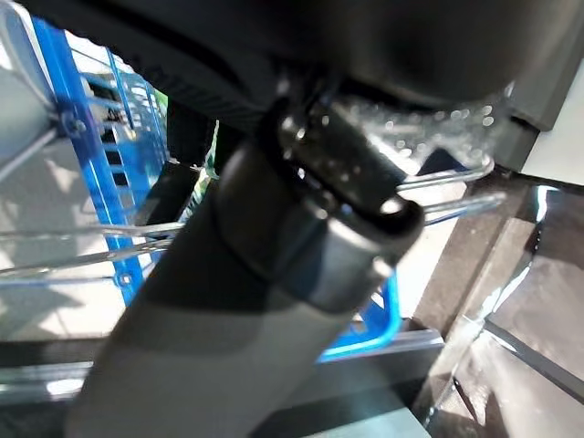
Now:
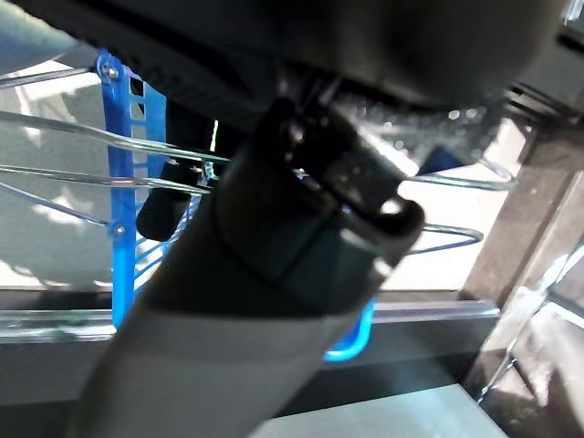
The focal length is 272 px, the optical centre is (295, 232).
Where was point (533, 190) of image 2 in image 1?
[472, 230]
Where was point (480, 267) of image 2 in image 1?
[428, 298]
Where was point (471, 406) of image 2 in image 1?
[419, 429]
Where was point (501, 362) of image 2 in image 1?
[445, 385]
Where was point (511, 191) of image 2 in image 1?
[454, 230]
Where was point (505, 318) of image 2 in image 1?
[449, 345]
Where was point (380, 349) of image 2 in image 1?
[337, 383]
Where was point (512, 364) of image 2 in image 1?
[455, 387]
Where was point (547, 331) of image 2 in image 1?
[484, 357]
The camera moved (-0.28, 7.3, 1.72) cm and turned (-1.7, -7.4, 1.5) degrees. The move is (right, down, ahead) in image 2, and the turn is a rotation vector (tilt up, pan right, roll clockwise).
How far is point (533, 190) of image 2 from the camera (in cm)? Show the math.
Match in image 1: (472, 230)
Lens distortion: small
Without the rotation = (472, 230) rotated by (1.7, 7.4, -1.5) degrees = (527, 216)
Parallax in y = 216 - 190 = 26 px
Pixels from centre = 216 - 232 = -16 px
Depth = (focal length · move down - pixels from centre · move ahead) / parallax = (272 · 7.3 - (-16) · 1.72) / 26 = (1985.6 - (-27.52)) / 26 = 2013.12 / 26 = 77.4 cm
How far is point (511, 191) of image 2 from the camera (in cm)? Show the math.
Match in image 1: (454, 230)
Lens distortion: small
Without the rotation = (454, 230) rotated by (1.7, 7.4, -1.5) degrees = (505, 216)
Parallax in y = 216 - 191 = 25 px
Pixels from centre = 216 - 232 = -16 px
Depth = (focal length · move down - pixels from centre · move ahead) / parallax = (272 · 7.3 - (-16) · 1.72) / 25 = (1985.6 - (-27.52)) / 25 = 2013.12 / 25 = 80.5 cm
